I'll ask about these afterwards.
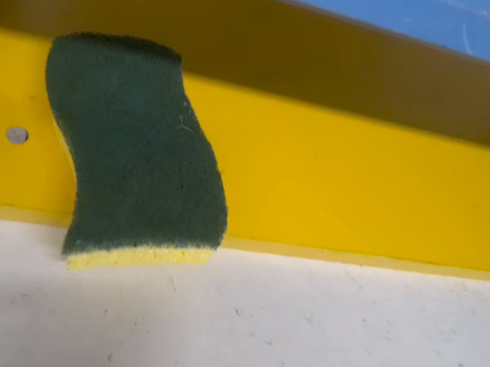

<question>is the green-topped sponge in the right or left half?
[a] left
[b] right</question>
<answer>[a] left</answer>
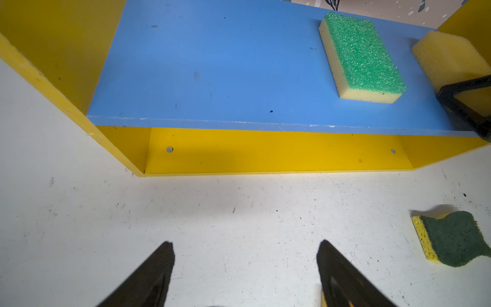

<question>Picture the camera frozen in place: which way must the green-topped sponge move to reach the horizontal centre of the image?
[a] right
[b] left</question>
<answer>[b] left</answer>
